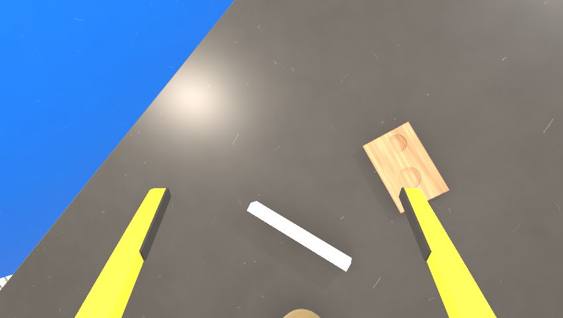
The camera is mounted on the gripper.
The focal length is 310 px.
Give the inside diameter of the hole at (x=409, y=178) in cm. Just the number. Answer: 2.2
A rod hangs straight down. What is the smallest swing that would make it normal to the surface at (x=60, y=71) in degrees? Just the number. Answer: 90
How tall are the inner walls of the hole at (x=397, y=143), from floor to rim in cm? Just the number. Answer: 0.3
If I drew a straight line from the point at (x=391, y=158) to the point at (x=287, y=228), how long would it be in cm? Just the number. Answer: 13.0
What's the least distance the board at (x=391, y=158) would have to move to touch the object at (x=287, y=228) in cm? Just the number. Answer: 7.0
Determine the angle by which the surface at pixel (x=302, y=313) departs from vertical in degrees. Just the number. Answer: 10
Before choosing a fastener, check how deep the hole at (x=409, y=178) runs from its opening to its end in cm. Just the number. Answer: 0.3
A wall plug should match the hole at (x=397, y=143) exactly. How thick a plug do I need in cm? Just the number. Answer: 1.9
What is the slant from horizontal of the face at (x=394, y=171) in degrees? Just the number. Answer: 0
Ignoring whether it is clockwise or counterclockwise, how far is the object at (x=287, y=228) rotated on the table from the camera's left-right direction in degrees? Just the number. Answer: 28
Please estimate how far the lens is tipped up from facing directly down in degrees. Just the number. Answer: 15
